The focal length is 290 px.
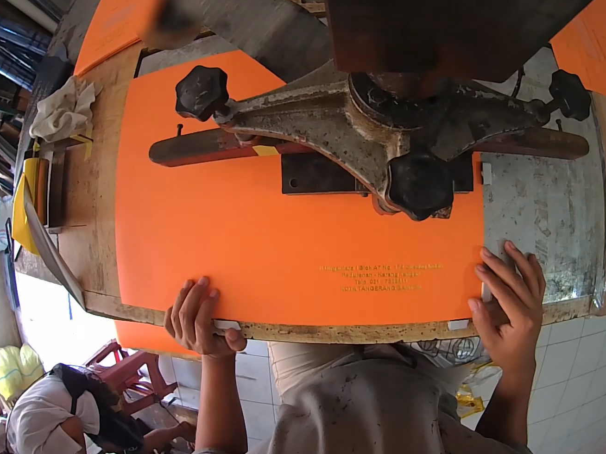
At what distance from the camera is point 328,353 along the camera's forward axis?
546 mm

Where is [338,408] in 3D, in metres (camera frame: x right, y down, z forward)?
(0.039, 0.232, 0.308)

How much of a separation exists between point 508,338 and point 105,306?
0.590m

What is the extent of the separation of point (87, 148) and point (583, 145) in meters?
0.722

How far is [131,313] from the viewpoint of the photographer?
37.5 centimetres

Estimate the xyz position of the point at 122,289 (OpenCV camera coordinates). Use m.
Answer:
(-0.284, 0.094, 0.374)

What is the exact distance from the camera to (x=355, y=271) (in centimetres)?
31.4

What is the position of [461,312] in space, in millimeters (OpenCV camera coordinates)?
(189, 105, 294)

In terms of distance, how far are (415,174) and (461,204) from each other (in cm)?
21.1

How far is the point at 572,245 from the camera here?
262 mm

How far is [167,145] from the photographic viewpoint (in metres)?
0.268

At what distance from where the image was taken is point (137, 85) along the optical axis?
36.4cm

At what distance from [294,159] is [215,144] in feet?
0.268

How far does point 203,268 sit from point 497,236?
368mm

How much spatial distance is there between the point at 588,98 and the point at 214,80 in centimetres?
24.1

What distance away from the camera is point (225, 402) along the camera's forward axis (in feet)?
1.269

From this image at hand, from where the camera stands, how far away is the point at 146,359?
113.3 centimetres

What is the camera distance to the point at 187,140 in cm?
26.1
